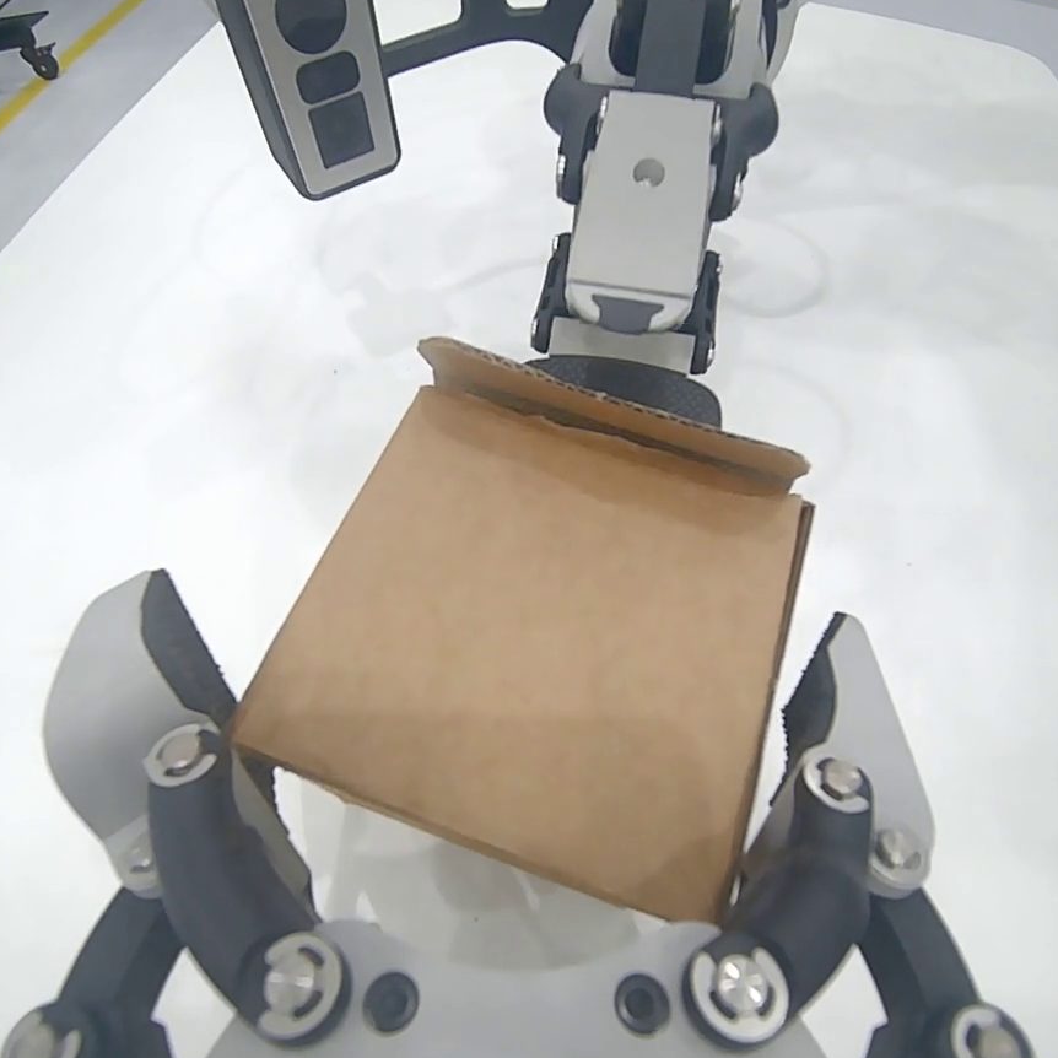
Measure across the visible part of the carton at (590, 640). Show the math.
Real size ≈ 8.2 cm
Endpoints: (324, 553), (772, 700)
Size in pixels = sqrt((772 - 324)^2 + (700 - 553)^2) = 472 px
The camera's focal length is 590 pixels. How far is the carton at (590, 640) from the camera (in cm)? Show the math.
Depth = focal length * real size / size in pixels = 590 * 8.2 / 472 = 10.2 cm
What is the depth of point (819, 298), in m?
0.258
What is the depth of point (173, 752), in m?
0.077
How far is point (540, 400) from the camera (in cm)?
11.6
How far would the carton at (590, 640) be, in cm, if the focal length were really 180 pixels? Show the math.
Depth = focal length * real size / size in pixels = 180 * 8.2 / 472 = 3.1 cm
